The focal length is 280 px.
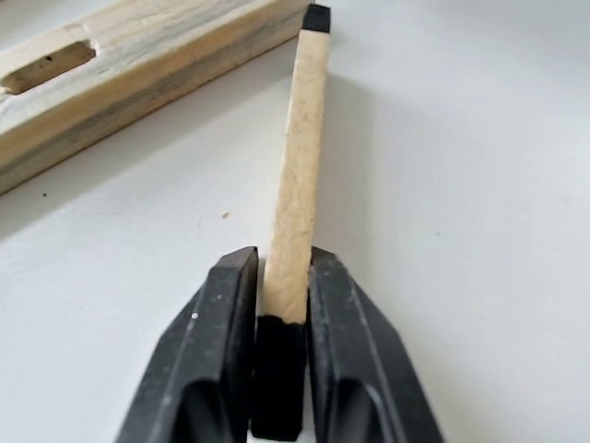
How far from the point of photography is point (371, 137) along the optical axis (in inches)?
4.65

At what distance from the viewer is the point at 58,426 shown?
0.253 ft

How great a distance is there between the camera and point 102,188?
10.8 cm

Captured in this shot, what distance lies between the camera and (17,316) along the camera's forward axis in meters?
0.089

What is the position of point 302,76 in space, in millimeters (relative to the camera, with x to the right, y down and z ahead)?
(6, -62, 109)

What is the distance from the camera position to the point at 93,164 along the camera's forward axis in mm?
112

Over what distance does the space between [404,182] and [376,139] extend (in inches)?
0.90

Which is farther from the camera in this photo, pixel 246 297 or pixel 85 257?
pixel 85 257

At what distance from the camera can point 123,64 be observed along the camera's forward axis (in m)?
0.102

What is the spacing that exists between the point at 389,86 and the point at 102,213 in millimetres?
134

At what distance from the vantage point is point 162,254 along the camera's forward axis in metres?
0.099

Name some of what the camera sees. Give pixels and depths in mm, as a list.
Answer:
- crossbar (301,138): 98 mm

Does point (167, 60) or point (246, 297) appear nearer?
point (246, 297)

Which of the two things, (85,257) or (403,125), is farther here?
(403,125)

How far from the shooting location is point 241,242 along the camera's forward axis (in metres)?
0.101

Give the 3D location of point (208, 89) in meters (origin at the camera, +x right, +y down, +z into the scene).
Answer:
(-0.035, -0.067, 0.129)

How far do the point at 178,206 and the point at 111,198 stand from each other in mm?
26

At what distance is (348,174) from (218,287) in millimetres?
69
